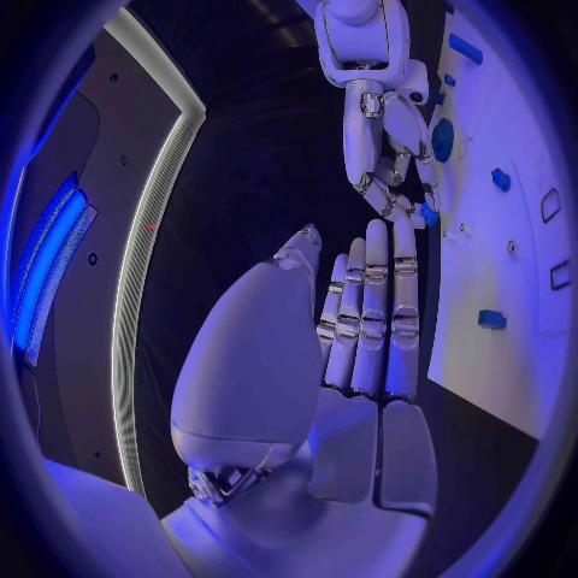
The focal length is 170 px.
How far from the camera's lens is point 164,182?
3.272 ft

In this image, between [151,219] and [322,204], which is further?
[151,219]

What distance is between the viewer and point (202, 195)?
2.868 ft

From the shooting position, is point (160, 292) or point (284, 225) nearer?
point (284, 225)

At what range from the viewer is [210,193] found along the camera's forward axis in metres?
0.852

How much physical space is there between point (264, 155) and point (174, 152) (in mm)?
970

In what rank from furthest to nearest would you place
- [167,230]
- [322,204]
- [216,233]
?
1. [167,230]
2. [216,233]
3. [322,204]

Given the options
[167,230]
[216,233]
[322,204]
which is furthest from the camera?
[167,230]

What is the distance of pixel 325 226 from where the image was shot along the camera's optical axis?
60.1 centimetres

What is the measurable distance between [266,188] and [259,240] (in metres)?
0.215

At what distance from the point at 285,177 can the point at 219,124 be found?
0.877 m

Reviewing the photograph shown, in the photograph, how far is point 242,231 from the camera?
0.724 m

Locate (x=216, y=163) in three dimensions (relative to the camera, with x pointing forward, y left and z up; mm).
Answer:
(885, 489, 659)

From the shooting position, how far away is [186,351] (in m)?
0.749

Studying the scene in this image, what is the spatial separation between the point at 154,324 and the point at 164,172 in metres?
0.974

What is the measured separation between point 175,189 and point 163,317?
2.668 feet

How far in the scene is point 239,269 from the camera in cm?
70.2

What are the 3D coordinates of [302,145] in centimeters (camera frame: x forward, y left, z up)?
(68.9, -5.7, 56.8)

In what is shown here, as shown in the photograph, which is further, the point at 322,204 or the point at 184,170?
the point at 184,170

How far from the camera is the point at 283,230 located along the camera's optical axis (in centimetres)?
65.7

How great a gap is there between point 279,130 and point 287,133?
0.057m

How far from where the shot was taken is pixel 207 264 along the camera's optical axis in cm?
77.3

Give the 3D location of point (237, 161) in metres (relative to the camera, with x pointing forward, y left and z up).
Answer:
(0.815, 0.309, 0.592)
